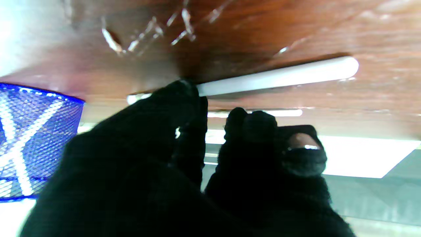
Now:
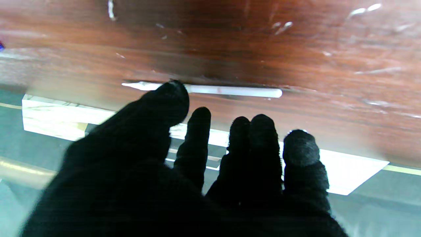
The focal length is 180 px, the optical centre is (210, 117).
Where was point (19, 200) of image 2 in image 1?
hidden
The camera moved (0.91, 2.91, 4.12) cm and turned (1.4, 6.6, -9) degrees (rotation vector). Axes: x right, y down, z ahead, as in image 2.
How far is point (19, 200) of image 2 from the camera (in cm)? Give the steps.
In image 1: hidden, so can't triangulate
Estimated depth ~ 44.3 cm
